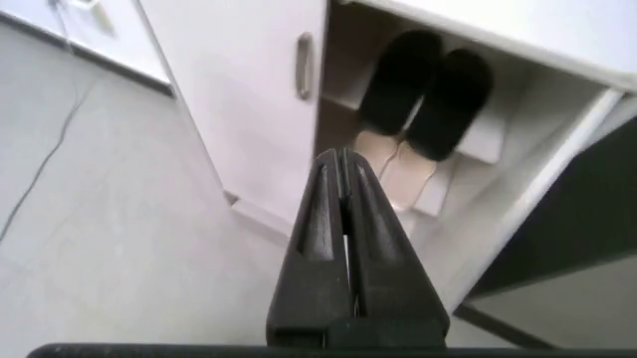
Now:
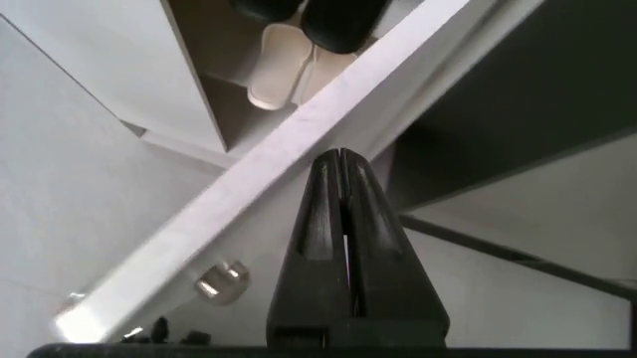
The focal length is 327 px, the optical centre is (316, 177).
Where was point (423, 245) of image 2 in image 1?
[483, 334]
